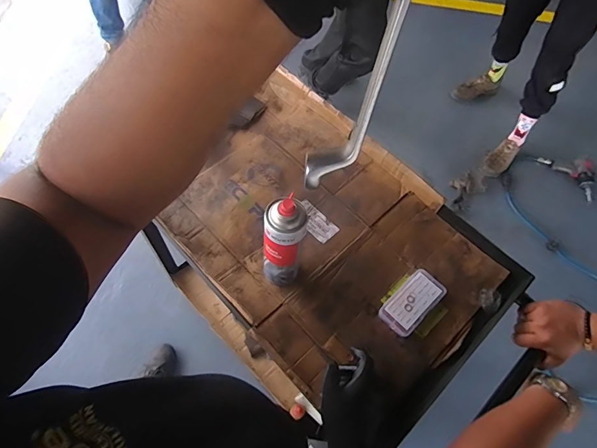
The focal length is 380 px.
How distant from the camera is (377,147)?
838mm

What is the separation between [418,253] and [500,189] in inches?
50.74

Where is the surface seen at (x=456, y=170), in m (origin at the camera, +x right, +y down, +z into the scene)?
(0.740, -0.249, 1.848)

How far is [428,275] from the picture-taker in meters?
0.725

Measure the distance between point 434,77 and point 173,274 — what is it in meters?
1.699

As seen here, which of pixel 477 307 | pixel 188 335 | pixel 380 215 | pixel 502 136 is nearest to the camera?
pixel 477 307

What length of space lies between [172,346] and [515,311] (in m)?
1.107

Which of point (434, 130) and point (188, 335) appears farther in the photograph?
point (434, 130)

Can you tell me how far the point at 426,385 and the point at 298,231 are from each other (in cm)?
35.0

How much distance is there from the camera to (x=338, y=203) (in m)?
0.815

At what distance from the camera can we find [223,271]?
720 millimetres

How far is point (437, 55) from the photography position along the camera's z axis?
2.117 metres

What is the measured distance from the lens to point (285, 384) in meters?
1.313

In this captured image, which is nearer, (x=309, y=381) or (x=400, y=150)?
(x=309, y=381)

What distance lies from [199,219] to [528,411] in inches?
25.59

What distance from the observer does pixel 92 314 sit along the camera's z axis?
5.039 ft

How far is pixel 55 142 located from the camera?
0.249 meters

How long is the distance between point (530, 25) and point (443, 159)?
2.279 ft

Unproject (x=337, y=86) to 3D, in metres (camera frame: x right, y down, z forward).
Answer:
(0.168, -0.596, 1.706)

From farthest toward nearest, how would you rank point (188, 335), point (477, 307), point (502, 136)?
1. point (502, 136)
2. point (188, 335)
3. point (477, 307)

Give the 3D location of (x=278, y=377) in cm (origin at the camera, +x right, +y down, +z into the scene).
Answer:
(-6.9, 53.9, 132.4)

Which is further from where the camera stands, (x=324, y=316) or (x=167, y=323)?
(x=167, y=323)

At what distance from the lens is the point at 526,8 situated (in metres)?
1.769
